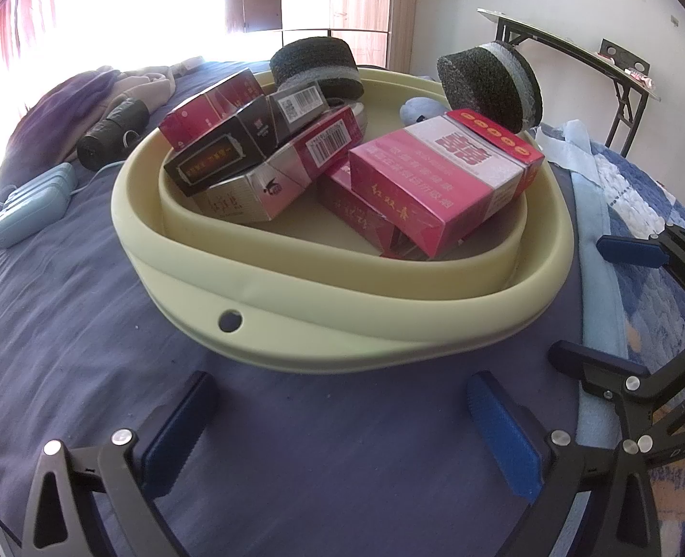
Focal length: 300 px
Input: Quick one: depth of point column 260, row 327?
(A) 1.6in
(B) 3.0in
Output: (B) 3.0in
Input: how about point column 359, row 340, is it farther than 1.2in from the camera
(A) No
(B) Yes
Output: (B) Yes
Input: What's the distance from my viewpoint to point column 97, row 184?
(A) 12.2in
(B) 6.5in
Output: (B) 6.5in
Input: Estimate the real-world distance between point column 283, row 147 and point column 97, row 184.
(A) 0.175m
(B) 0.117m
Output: (A) 0.175m
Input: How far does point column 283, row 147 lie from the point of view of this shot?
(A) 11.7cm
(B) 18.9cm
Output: (A) 11.7cm
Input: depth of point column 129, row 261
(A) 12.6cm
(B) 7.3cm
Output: (A) 12.6cm
